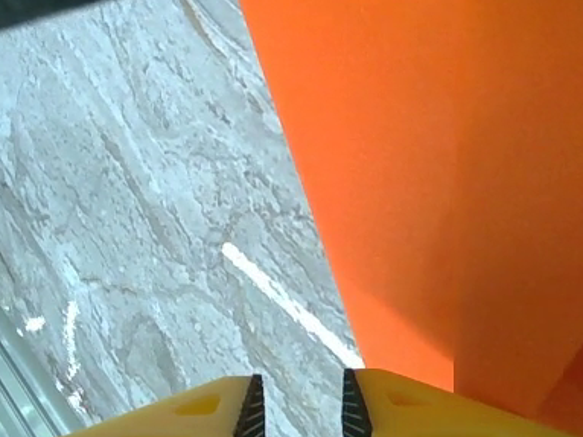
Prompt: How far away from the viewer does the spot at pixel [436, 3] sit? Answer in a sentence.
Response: As far as I can tell, the spot at pixel [436, 3] is 8.8 cm from the camera.

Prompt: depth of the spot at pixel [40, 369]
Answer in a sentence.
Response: The camera sees the spot at pixel [40, 369] at a depth of 26.9 cm.

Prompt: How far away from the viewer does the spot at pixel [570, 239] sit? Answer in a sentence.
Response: From where the picture was taken, the spot at pixel [570, 239] is about 8.4 cm away.

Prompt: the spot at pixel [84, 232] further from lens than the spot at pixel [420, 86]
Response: yes

